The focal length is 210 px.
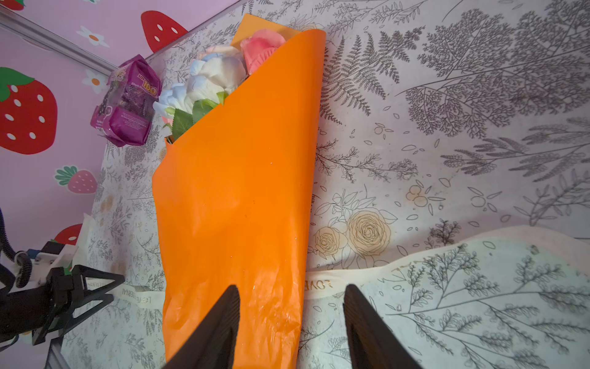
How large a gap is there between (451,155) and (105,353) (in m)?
0.64

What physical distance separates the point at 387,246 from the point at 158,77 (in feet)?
1.78

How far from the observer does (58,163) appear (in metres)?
0.56

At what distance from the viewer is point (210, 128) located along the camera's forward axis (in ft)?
0.82

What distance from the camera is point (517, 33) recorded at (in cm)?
16.0

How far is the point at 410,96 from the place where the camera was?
19.3cm

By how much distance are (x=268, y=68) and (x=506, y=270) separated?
25.2 centimetres

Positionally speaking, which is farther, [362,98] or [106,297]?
[106,297]

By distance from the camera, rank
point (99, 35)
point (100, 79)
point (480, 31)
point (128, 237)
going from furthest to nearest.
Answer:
point (100, 79), point (99, 35), point (128, 237), point (480, 31)

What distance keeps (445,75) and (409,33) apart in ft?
0.19

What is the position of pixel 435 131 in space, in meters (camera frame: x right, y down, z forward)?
(0.124, -0.039, 0.178)

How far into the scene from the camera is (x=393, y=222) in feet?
0.60

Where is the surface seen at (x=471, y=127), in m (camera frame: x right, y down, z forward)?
(0.144, -0.039, 0.166)

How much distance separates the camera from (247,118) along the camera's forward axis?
0.23 metres

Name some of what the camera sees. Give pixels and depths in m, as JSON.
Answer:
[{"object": "purple snack packet", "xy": [127, 102], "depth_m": 0.424}, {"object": "ribbon", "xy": [351, 274], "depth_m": 0.194}]

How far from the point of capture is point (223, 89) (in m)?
0.24

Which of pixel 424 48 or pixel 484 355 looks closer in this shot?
pixel 484 355

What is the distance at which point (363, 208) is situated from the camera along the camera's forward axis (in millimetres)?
198
